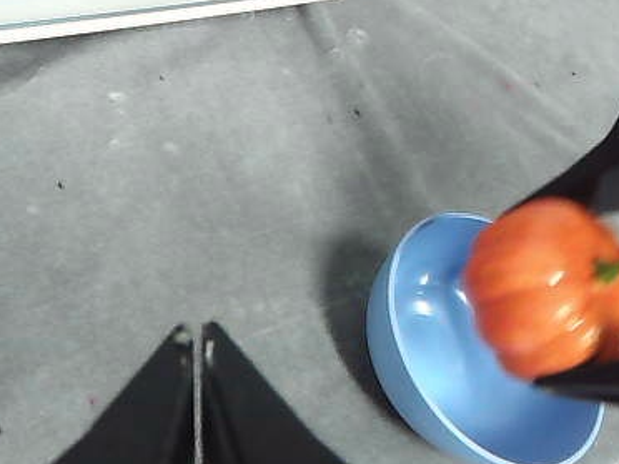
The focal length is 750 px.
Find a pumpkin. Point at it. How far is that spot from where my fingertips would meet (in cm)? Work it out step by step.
Where the fingertips would meet: at (204, 346), depth ≈ 12.3 cm
Pumpkin: at (558, 293), depth ≈ 30.4 cm
Ahead = object depth - fingertip depth = 30.4 - 12.3 = 18.1 cm
Right of the fingertips ≈ 14.3 cm
Down from the fingertips ≈ 2.2 cm
Total distance = √(ahead² + right² + down²) = √(18.1² + 14.3² + 2.2²) = 23.2 cm
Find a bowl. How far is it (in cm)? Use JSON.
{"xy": [443, 380], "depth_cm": 43.2}
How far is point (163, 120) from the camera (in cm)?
44.2
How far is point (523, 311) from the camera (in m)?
0.31
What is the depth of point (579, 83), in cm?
63.8
